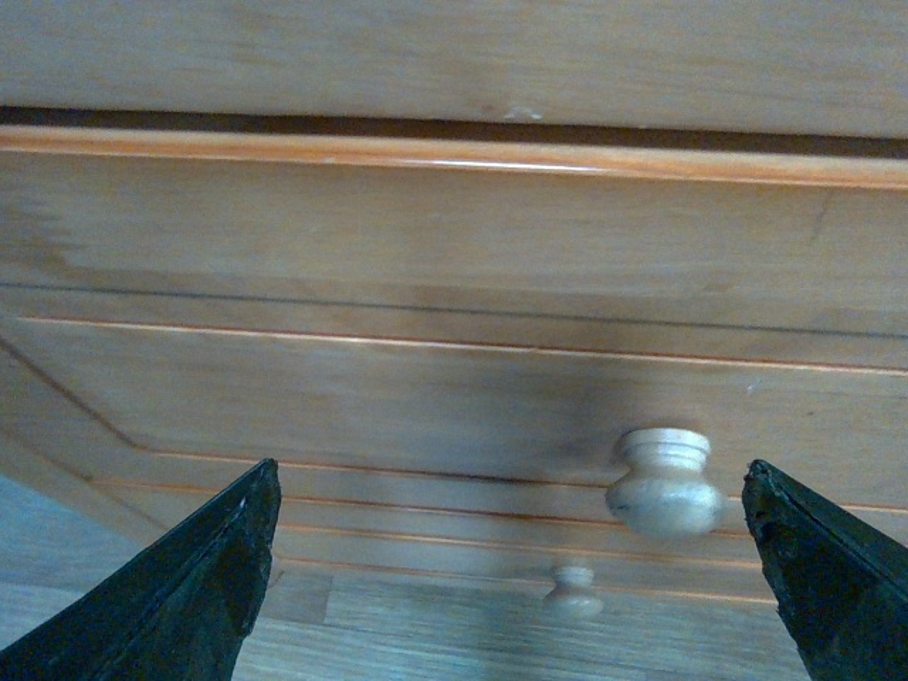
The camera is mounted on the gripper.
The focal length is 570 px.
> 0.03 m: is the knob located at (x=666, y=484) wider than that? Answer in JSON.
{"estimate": false}
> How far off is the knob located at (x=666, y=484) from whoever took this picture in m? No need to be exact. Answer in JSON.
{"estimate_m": 0.11}
